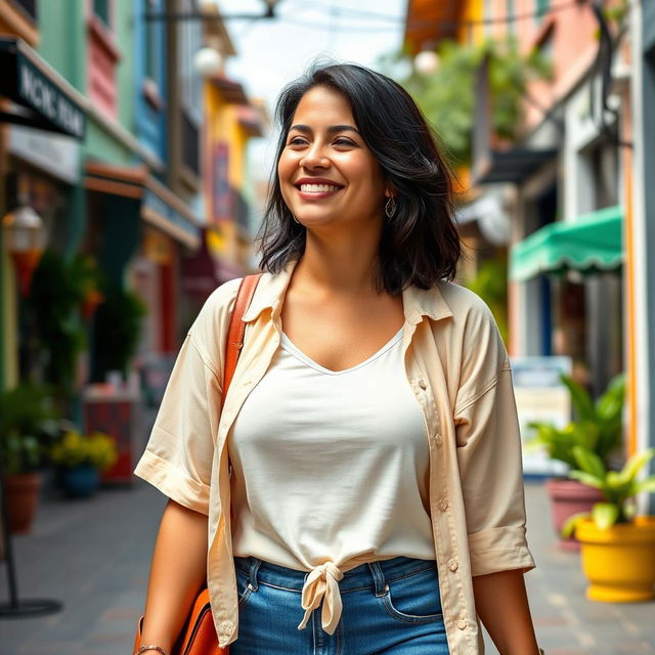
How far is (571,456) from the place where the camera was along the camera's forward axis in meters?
7.40

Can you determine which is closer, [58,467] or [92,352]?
[58,467]

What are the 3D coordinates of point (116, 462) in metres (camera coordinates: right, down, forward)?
(-2.05, 1.31, 12.01)

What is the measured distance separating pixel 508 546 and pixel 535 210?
1458 centimetres

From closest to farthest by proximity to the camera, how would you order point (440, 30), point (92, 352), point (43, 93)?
1. point (43, 93)
2. point (92, 352)
3. point (440, 30)

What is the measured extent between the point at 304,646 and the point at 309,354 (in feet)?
1.85

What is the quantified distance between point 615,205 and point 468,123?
5.11m

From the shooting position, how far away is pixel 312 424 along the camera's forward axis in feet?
7.70

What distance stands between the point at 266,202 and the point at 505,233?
1469cm

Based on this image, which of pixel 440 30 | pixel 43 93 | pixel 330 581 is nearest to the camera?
pixel 330 581

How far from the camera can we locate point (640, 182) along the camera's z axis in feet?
27.1

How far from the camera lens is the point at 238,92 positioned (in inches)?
1187

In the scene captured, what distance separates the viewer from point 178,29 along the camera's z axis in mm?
20250

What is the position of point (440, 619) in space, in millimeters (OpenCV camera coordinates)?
(216, 558, 2363)

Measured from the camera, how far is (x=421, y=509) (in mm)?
2371

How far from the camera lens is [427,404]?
7.77 ft

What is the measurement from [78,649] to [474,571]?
370 cm

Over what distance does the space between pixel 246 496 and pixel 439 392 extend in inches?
17.2

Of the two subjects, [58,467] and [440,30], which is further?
[440,30]

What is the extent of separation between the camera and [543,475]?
11703mm

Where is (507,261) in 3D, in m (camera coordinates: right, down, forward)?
(2.72, -1.00, 18.77)

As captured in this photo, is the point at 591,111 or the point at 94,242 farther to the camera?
the point at 94,242

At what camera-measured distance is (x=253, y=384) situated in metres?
2.41
